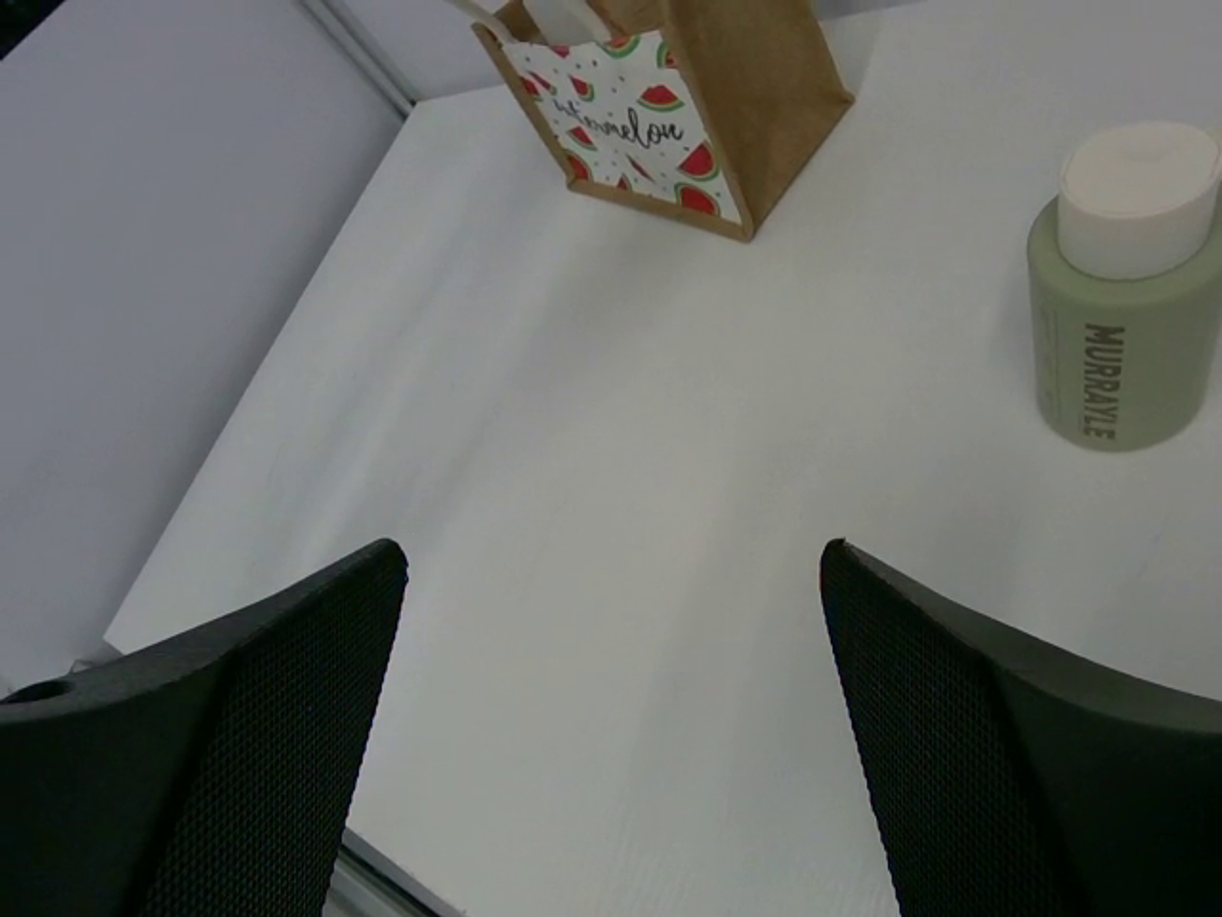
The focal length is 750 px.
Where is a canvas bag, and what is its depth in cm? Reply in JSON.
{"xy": [690, 119], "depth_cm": 47.7}
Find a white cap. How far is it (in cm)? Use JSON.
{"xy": [1138, 186], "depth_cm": 25.2}
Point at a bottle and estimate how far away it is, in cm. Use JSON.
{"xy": [1127, 247], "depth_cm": 26.0}
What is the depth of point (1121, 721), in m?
0.06
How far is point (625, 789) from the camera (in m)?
0.40
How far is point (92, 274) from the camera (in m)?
0.70
